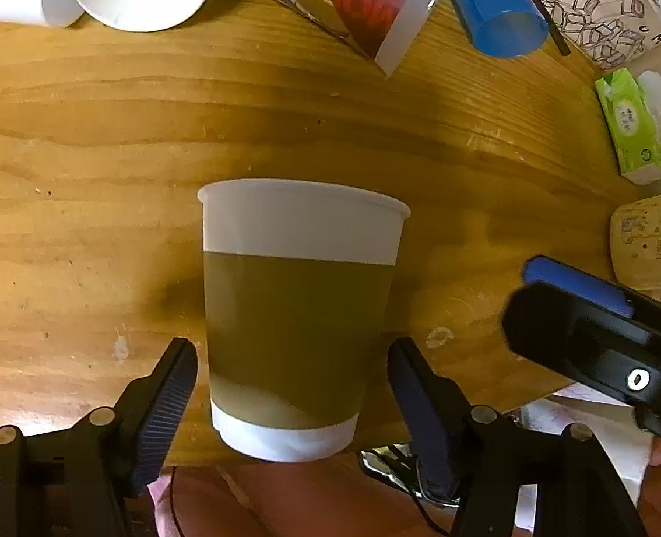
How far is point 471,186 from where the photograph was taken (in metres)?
0.209

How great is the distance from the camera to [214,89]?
0.151m

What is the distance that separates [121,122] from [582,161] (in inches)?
15.16

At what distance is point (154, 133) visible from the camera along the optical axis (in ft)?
0.454

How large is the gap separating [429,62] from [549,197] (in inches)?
5.58

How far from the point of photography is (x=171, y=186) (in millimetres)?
140

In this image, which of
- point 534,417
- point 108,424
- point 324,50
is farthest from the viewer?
point 534,417

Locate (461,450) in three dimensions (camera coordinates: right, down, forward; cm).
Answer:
(3.2, 4.2, 7.2)

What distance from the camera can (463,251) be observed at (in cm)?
20.1

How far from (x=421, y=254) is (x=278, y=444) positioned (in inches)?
4.83

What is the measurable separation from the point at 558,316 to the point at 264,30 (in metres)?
0.191

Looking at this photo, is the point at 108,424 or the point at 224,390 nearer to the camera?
the point at 108,424

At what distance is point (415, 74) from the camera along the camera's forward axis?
201 mm

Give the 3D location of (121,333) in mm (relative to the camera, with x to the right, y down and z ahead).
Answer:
(-85, 28, 128)

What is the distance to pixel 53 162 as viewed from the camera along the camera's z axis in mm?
119

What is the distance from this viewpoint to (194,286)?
0.142 meters

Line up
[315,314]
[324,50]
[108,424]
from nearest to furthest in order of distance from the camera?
[108,424], [315,314], [324,50]

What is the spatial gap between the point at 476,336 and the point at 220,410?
153 millimetres

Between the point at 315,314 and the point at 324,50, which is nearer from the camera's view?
the point at 315,314

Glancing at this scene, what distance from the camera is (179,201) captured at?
142 mm

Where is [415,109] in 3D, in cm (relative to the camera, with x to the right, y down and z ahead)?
(5.4, -9.5, 19.7)

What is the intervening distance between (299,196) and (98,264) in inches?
3.79

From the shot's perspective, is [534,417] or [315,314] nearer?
[315,314]
